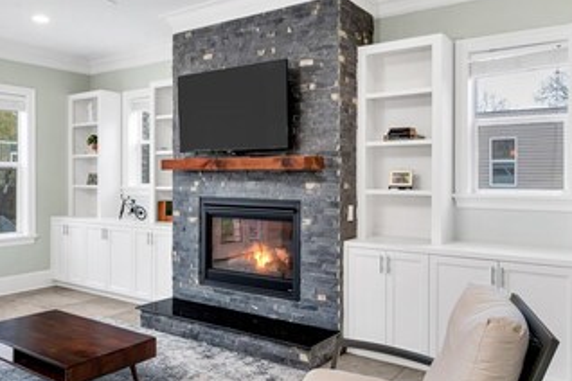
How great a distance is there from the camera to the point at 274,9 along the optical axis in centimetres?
426

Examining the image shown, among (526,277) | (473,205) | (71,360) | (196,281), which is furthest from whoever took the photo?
(196,281)

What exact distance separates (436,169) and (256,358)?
1.96 m

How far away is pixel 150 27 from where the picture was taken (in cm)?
525

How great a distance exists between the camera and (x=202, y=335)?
13.9ft

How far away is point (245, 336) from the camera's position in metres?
3.98

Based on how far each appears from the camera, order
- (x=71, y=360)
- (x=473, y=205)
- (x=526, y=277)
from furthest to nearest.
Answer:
1. (x=473, y=205)
2. (x=526, y=277)
3. (x=71, y=360)

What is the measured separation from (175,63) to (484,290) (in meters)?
3.72

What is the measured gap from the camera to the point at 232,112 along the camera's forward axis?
4423 millimetres

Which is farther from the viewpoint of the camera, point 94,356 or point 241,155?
point 241,155

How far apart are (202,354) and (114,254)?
2259 mm

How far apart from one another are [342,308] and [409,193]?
1039mm

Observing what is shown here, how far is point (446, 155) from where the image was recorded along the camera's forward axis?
12.8 feet

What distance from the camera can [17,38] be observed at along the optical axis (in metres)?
5.70

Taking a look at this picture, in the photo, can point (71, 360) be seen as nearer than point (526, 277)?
Yes

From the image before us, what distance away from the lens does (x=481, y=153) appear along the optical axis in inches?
158

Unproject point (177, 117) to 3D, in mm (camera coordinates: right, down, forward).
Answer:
(-1037, -697, 4850)

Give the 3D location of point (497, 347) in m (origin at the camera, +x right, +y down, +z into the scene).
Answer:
(0.67, 0.50, 1.67)

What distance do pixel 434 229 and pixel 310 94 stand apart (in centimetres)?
143

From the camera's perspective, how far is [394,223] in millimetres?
4350

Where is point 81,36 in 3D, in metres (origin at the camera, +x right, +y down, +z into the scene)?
(-2.25, -1.70, 5.58)

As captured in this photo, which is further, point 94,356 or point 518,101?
point 518,101

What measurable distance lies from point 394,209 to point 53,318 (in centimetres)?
276
